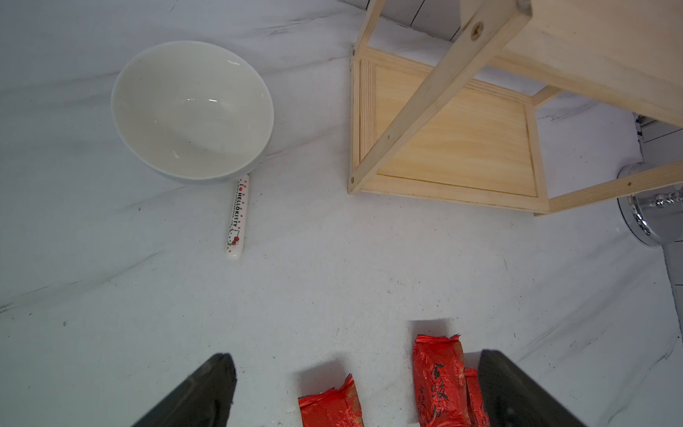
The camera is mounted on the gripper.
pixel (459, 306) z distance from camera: 12.6 in
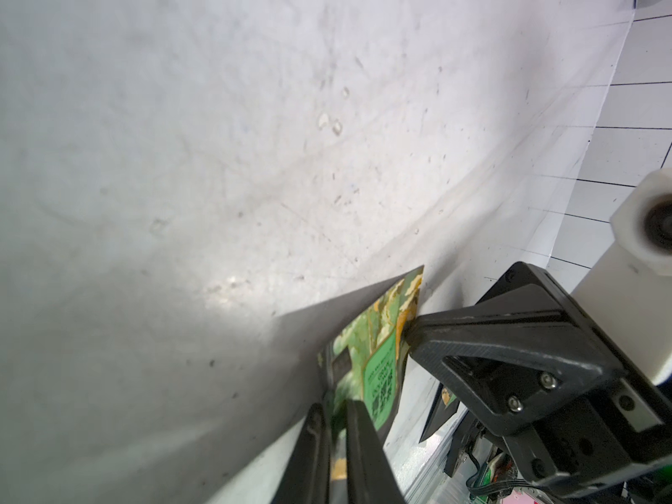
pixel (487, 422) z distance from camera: 5.8 in
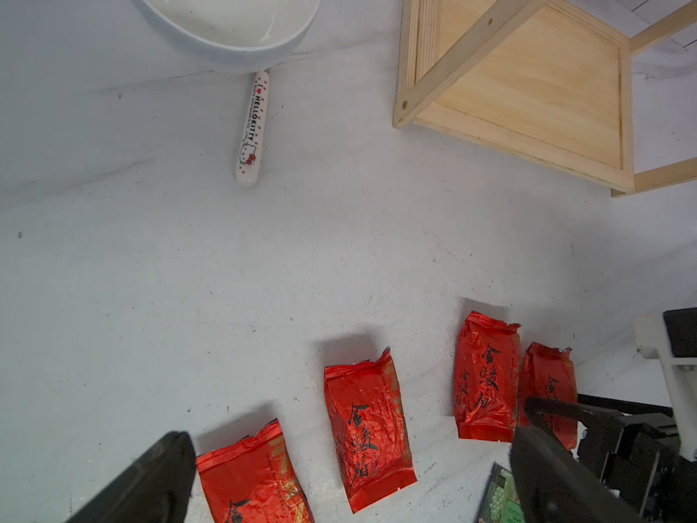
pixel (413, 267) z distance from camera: 11.7 in
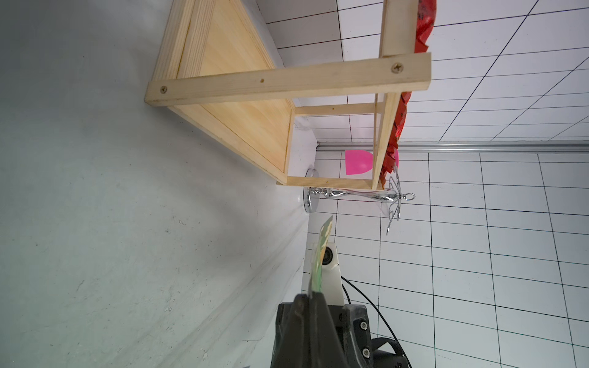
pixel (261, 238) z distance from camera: 16.2 in
